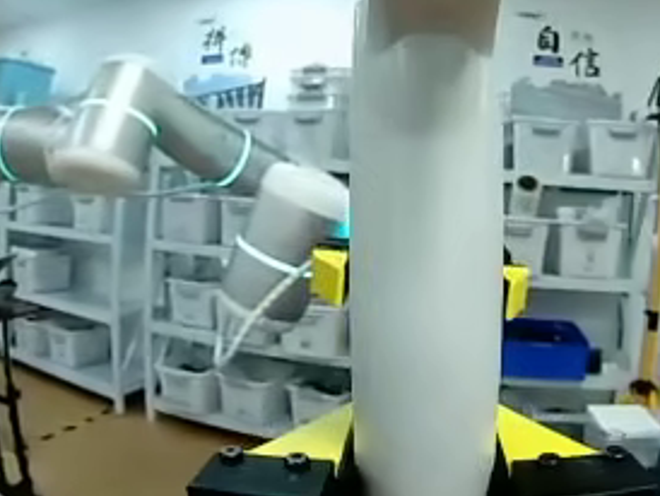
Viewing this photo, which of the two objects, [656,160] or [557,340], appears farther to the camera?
[557,340]

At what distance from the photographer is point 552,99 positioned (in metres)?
2.34

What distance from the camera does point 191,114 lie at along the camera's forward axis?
0.71 m

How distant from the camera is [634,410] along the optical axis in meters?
0.71

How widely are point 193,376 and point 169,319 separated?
17.85 inches

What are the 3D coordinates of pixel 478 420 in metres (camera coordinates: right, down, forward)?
(0.021, 0.026, 0.070)

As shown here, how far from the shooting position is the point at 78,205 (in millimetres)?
2605

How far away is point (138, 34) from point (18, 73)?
0.93 metres

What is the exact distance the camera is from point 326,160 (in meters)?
2.20

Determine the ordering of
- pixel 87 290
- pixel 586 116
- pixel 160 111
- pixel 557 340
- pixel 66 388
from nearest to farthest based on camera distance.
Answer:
pixel 160 111, pixel 557 340, pixel 586 116, pixel 66 388, pixel 87 290

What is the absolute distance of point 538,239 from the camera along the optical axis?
6.038ft

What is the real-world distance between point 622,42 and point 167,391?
301.9cm

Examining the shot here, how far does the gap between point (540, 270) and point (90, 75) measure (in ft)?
10.86

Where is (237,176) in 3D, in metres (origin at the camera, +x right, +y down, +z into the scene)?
(-0.145, -0.107, 0.771)

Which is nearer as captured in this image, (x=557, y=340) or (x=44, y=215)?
(x=557, y=340)

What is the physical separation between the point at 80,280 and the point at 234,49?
1872mm

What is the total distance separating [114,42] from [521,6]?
9.125ft

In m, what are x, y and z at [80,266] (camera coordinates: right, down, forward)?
(-1.771, 0.140, 3.282)

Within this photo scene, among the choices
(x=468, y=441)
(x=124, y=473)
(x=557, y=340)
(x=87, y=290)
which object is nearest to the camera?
(x=468, y=441)

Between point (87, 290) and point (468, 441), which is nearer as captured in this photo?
point (468, 441)

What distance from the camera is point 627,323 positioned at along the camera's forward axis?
85.02 inches

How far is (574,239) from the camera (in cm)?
183.8

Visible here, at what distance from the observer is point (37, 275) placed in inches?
111.52
